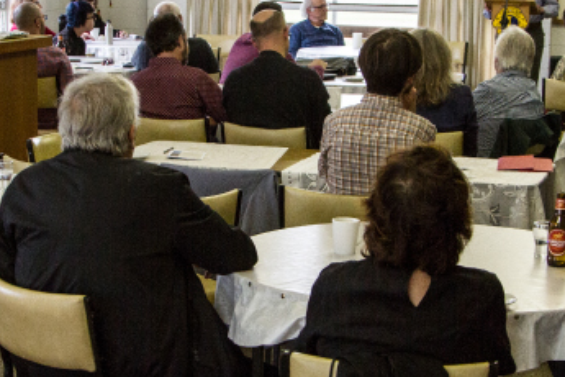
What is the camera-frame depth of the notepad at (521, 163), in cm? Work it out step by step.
Opposite edges: (497, 162), (553, 164)
Physical span parallel to the image plane ≈ 21.9 cm
Span in pixels = √((553 - 497)² + (164 - 162)²) = 56 px
Focal length ≈ 1170 px
Distance = focal length · physical span / span in pixels = 1170 · 21.9 / 56 = 457.6 cm
